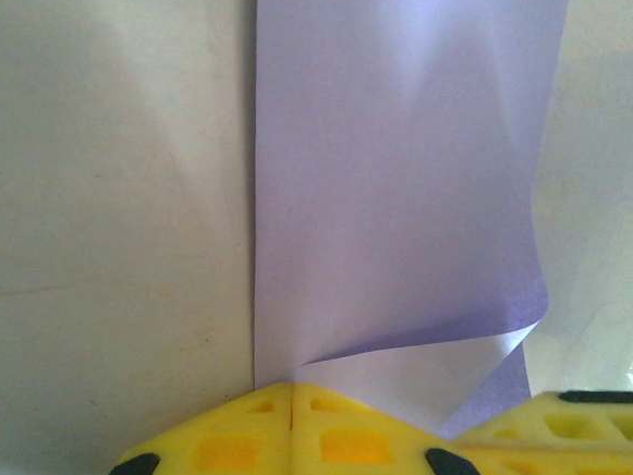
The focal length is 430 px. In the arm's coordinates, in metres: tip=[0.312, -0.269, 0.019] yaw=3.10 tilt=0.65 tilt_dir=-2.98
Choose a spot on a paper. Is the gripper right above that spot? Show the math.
Paper: at (404, 182)
Spot straight below the gripper: (286, 401)
Error right in the picture: about 0.032 m
Error up in the picture: about 0.045 m
Picture right, in the arm's axes = (cos(yaw), sin(yaw)) = (cos(3.10), sin(3.10)) = (-0.999, 0.042)
Picture up, in the arm's axes = (-sin(yaw), cos(yaw)) = (-0.042, -0.999)
Move = error right * picture right + error up * picture up = 0.032 * (-0.999, 0.042) + 0.045 * (-0.042, -0.999) = (-0.034, -0.044) m
Target = tip + move = (0.312, -0.269) + (-0.034, -0.044) = (0.278, -0.313) m
Length of the move = sqrt((-0.034)^2 + (-0.044)^2) = 0.056 m
Lined up (within 0.02 m)? 0.056 >= 0.02, so no
